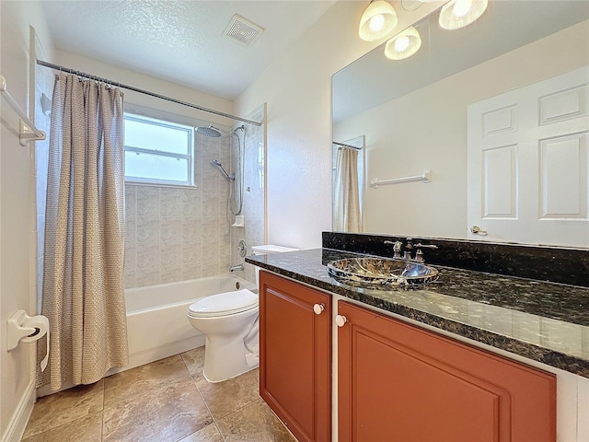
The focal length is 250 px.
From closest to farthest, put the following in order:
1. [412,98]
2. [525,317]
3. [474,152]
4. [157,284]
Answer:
1. [525,317]
2. [474,152]
3. [412,98]
4. [157,284]

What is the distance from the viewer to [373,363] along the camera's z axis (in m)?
0.73

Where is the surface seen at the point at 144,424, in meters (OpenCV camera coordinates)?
(-0.78, 1.06, 1.28)

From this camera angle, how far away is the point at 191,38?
1843 millimetres

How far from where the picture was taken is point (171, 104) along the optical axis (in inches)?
97.7

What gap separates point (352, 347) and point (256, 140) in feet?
6.94

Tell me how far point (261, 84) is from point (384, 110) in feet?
4.66

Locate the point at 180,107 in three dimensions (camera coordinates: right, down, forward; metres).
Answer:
(-1.18, -1.18, 2.54)

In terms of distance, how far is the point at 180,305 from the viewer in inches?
76.4

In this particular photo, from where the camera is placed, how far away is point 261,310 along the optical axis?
1.26 metres

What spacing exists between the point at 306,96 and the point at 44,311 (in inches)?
84.9

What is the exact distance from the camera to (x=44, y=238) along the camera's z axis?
4.87 feet

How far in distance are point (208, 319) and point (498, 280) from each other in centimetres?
149

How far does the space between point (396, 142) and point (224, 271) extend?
2.27 m

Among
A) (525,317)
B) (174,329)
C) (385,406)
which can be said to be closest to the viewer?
(525,317)

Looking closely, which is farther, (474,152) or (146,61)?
(146,61)

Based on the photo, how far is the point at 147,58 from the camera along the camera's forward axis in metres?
2.08

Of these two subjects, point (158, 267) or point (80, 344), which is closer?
point (80, 344)

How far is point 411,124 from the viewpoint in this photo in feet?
4.14

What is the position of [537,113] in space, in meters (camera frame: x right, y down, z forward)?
(0.85, -0.37, 0.85)

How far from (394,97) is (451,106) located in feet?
1.03

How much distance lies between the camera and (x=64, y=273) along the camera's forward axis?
150 centimetres
